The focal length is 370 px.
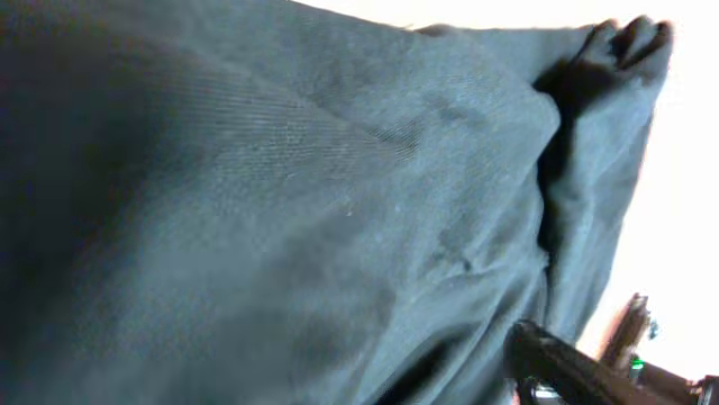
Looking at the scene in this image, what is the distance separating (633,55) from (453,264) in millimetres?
157

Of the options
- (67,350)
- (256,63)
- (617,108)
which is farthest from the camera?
(617,108)

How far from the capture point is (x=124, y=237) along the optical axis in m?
0.068

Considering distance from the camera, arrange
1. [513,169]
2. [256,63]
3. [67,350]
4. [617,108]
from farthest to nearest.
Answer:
[617,108], [513,169], [256,63], [67,350]

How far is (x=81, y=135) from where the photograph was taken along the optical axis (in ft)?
0.222

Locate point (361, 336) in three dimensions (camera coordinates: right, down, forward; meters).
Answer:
(0.000, 0.041, 0.112)

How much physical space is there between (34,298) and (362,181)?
0.074m

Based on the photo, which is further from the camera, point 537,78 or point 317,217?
point 537,78

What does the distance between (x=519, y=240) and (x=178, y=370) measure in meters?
0.156

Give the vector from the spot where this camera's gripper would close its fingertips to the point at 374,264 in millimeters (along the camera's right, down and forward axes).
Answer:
(5, -14, 20)

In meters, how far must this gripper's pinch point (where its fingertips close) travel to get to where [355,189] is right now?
0.038

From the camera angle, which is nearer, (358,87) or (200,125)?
(200,125)

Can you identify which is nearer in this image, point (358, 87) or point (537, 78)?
point (358, 87)

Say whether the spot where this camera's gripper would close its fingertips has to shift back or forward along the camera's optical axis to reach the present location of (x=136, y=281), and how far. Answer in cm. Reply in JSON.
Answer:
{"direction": "back", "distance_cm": 2.6}

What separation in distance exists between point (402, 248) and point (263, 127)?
0.203 feet

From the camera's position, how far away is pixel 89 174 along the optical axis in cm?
6.6

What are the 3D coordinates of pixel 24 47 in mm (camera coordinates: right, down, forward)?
(-57, -26, 62)

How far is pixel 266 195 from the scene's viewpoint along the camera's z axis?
8.4 centimetres

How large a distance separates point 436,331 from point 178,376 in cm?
10.0

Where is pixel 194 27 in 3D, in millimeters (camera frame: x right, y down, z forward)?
(-36, -38, 79)

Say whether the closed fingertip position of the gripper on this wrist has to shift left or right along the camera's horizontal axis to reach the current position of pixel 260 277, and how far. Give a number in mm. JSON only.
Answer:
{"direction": "left", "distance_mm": 23}

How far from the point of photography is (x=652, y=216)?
20.69 inches

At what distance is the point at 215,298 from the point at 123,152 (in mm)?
36

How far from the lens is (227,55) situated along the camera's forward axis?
82mm

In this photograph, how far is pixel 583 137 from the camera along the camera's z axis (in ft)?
0.584

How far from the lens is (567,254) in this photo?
0.667 ft

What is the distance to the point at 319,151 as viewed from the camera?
9.2cm
